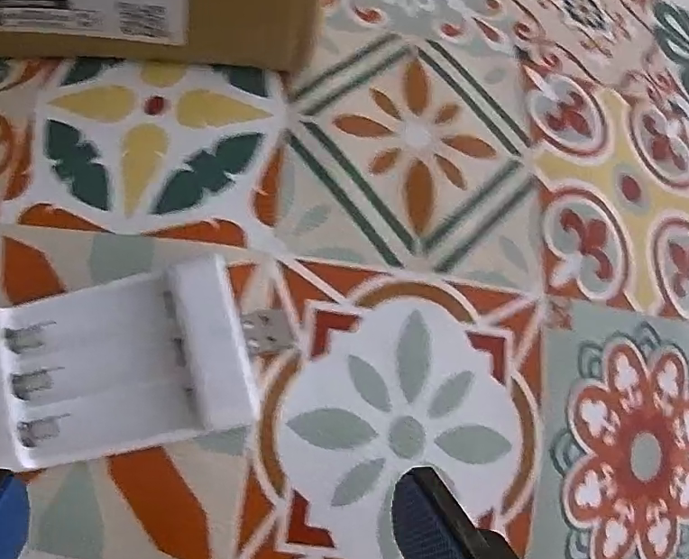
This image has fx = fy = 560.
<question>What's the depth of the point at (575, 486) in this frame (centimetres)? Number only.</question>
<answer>16</answer>
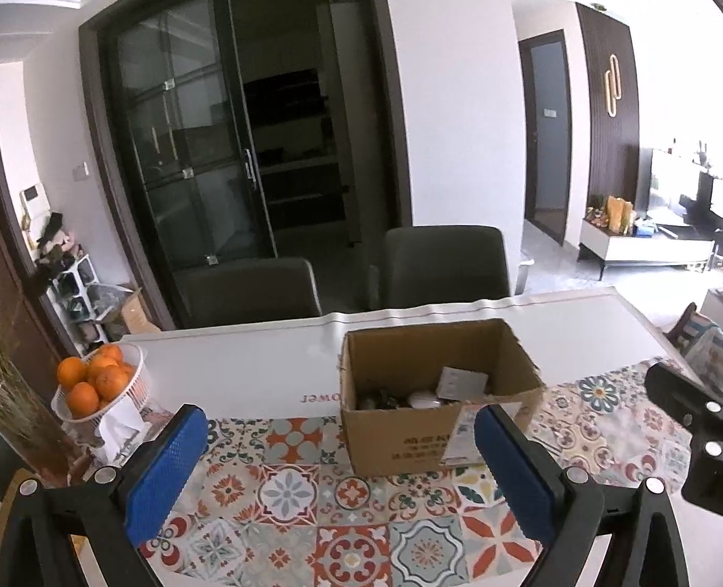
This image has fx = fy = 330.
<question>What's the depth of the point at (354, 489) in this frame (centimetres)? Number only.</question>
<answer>39</answer>
